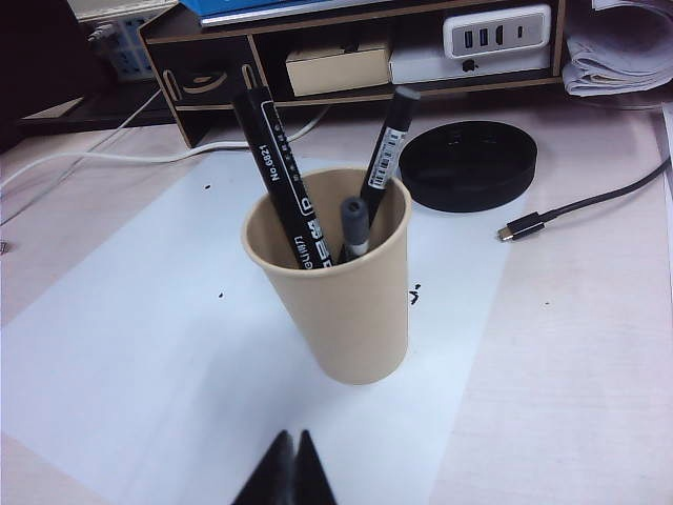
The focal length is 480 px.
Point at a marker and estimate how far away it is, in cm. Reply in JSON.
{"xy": [274, 159], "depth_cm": 21.3}
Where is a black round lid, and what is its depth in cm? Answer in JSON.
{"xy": [467, 162], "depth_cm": 37.2}
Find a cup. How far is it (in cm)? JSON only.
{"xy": [337, 305], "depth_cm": 19.9}
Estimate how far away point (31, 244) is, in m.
0.419
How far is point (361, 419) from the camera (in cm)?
23.3
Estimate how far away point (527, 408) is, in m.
0.221
